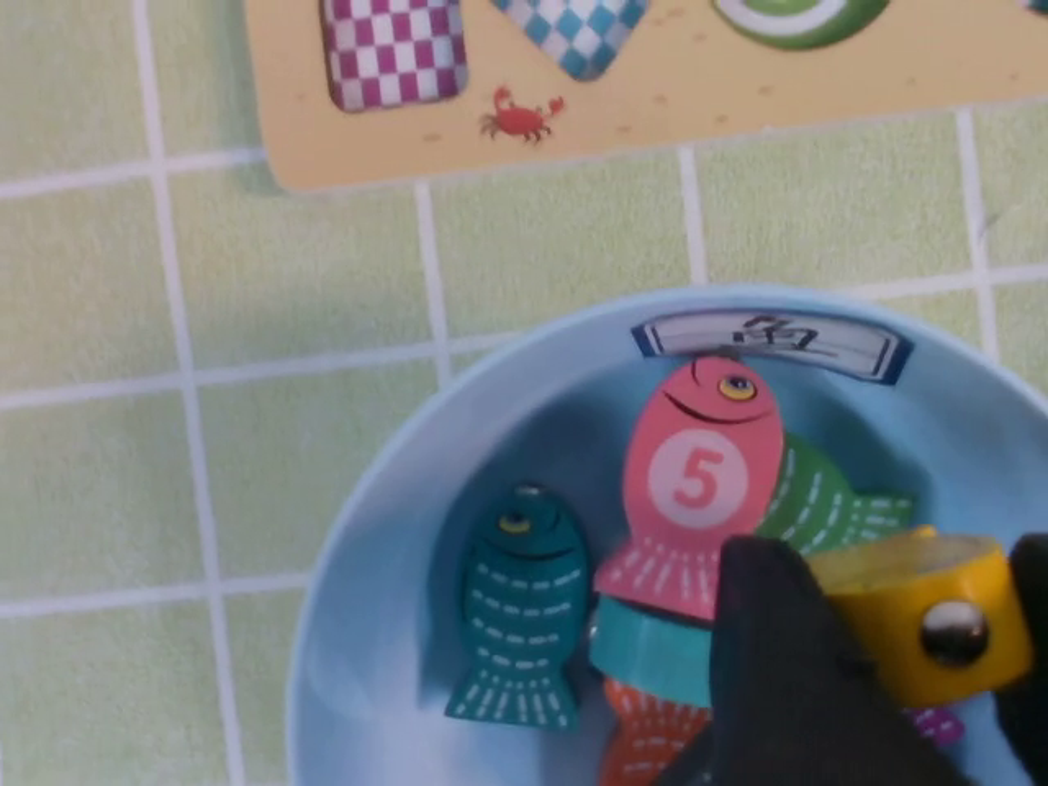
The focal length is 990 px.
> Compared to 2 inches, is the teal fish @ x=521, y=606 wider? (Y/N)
N
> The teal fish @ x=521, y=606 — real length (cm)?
4.0 centimetres
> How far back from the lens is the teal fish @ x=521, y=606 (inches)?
6.5 inches
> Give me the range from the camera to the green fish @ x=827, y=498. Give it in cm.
16.2 centimetres
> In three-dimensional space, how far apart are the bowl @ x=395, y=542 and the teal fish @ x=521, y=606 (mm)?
25 millimetres
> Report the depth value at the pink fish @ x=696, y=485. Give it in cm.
15.2 centimetres
